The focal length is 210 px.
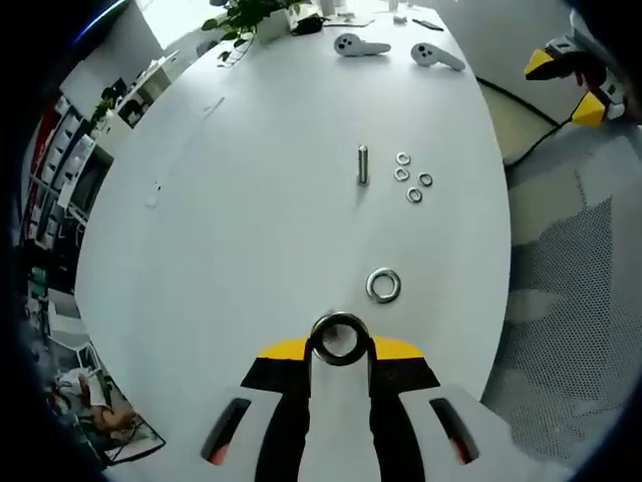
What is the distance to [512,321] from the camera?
0.184 meters

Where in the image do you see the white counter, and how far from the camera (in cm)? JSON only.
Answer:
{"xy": [251, 220], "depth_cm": 24.7}

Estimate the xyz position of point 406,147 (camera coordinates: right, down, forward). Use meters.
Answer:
(0.094, -0.132, 0.254)

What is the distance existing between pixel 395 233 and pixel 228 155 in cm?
28.1

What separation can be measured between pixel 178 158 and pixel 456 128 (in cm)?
51.5

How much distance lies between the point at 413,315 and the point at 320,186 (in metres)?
0.180

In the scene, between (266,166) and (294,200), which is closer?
(294,200)

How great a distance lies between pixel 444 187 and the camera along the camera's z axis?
232 millimetres

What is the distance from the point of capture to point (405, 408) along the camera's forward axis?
49 mm

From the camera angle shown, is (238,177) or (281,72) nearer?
(238,177)

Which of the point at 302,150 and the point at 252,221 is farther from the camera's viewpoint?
the point at 302,150

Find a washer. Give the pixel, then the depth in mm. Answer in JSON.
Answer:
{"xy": [339, 339], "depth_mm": 199}

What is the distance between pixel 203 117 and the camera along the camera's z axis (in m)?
0.345

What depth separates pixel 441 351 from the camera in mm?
182

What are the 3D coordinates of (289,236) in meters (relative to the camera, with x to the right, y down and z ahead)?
(-0.053, -0.009, 0.235)

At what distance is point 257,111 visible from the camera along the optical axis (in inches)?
12.38

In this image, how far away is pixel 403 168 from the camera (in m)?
0.244

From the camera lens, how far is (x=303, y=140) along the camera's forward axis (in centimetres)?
27.6

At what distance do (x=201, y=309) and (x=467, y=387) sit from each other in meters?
0.334
